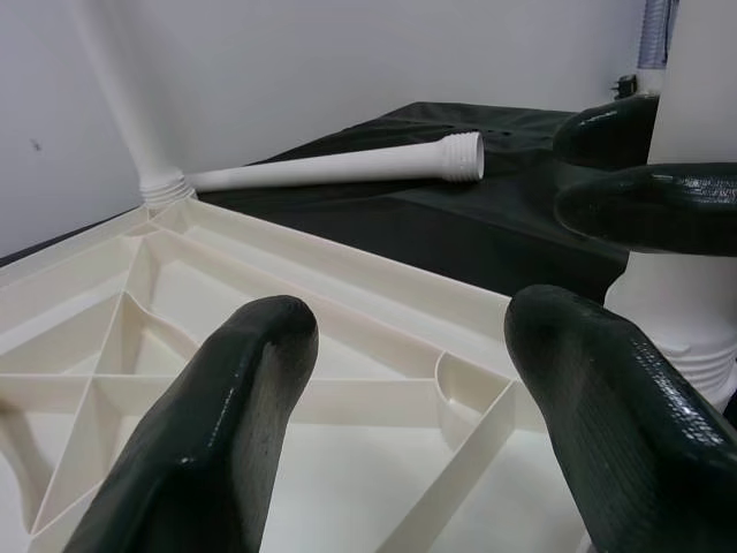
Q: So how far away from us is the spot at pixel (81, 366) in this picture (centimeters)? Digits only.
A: 29.9
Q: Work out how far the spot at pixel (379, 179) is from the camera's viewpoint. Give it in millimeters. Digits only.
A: 501
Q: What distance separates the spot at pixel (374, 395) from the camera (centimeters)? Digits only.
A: 22.3
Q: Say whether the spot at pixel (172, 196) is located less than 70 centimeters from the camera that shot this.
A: Yes.
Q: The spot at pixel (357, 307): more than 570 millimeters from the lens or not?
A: No.
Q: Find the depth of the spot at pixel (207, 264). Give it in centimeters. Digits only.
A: 37.9
